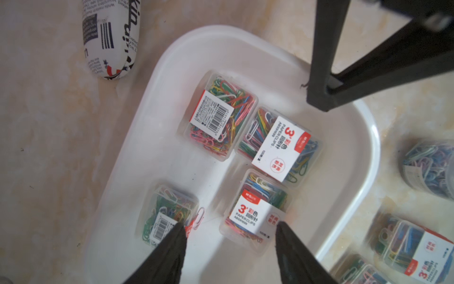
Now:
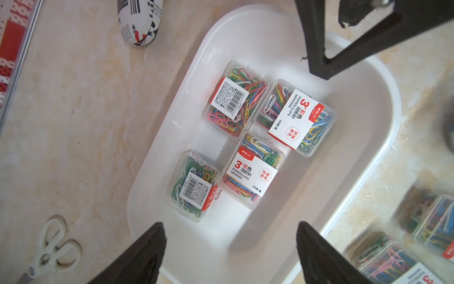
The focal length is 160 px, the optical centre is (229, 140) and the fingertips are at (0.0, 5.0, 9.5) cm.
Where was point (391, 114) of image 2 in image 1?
[370, 154]
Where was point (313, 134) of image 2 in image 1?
[300, 163]
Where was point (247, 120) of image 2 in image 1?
[233, 140]
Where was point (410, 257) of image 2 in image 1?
[382, 277]
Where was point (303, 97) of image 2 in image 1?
[287, 125]
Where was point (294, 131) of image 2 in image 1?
[279, 163]
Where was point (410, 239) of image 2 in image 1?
[378, 258]
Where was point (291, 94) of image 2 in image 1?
[275, 122]
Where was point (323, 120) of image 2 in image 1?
[310, 147]
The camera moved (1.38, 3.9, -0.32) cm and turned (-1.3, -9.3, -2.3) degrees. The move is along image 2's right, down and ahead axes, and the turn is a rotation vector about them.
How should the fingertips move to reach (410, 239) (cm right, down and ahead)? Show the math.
In image 1: (378, 258)
Lens distortion: small
Corrected for the turn = (378, 258) rotated by (1.3, 9.3, 2.3) degrees = (426, 281)
Parallax in y = 281 − 239 = 42 px
Pixels from centre = 281 − 140 = 141 px
Depth = (focal length × move down − pixels from centre × move ahead) ÷ parallax = (160 × 3.9 − 141 × (-0.32)) ÷ 42 = (624 − (-45.12)) ÷ 42 = 669.12 ÷ 42 = 15.9 cm
Right of the camera ≈ 18.1 cm
Down from the camera ≈ 9.3 cm
Offset = (right, down, depth) − fingertips = (18.1, 9.3, 15.9) − (0.0, 5.0, 9.5) = (18.1, 4.3, 6.4) cm
If I closed now, would that point be between the fingertips? no
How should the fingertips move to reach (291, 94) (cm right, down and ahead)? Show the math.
In image 1: (275, 122)
Lens distortion: small, but non-square pixels can throw off triangulation
Estimated depth ≈ 16.3 cm
Right of the camera ≈ 6.4 cm
Down from the camera ≈ -4.3 cm
Offset = (right, down, depth) − fingertips = (6.4, -4.3, 16.3) − (0.0, 5.0, 9.5) = (6.4, -9.3, 6.8) cm
If I closed now, would that point be between the fingertips? no
